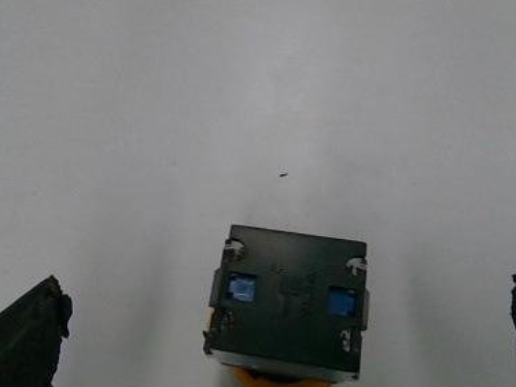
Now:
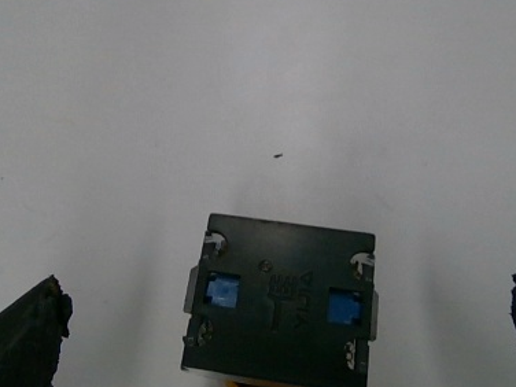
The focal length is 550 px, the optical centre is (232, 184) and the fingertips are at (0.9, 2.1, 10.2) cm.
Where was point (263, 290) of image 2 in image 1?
[275, 287]
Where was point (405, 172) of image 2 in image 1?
[396, 189]
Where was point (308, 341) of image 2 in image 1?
[311, 328]
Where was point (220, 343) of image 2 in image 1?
[240, 331]
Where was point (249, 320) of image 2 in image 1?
[263, 311]
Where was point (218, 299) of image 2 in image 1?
[238, 295]
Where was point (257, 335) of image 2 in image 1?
[270, 324]
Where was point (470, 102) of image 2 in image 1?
[455, 125]
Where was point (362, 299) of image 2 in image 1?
[356, 296]
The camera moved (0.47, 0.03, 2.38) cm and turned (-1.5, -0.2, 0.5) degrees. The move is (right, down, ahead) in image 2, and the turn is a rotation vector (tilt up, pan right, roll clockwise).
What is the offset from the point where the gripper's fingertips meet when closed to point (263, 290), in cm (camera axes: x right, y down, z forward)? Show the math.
Same point in image 1: (275, 287)
Lens distortion: small, but the shift is too small to rely on once the turn is undone
Depth ≈ 10.4 cm
Right of the camera = (x - centre x) × depth / focal length = (263 - 232) × 10.4 / 550 = 0.6 cm
Down from the camera = (y - centre y) × depth / focal length = (290 - 184) × 10.4 / 550 = 2.0 cm
From the fingertips = (right, down, depth) - fingertips = (0.6, 2.0, 10.4) - (0.9, 2.1, 10.2) = (-0.3, -0.1, 0.2) cm
Between the fingers? yes
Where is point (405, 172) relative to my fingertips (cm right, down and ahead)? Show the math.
Same point in image 1: (396, 189)
Lens distortion: small
Without the rotation = (396, 189) rotated by (1.5, 0.2, -0.5) degrees = (398, 173)
Disparity in x = 398 - 405 = -7 px, too small to triangulate
Depth ≈ 20.4 cm
Right of the camera = (x - centre x) × depth / focal length = (405 - 232) × 20.4 / 550 = 6.4 cm
Down from the camera = (y - centre y) × depth / focal length = (172 - 184) × 20.4 / 550 = -0.4 cm
From the fingertips = (right, down, depth) - fingertips = (6.4, -0.4, 20.4) - (0.9, 2.1, 10.2) = (5.5, -2.5, 10.2) cm
Between the fingers? no
